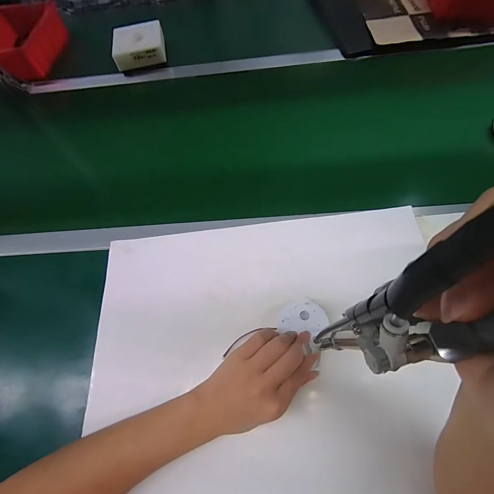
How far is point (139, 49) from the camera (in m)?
0.625
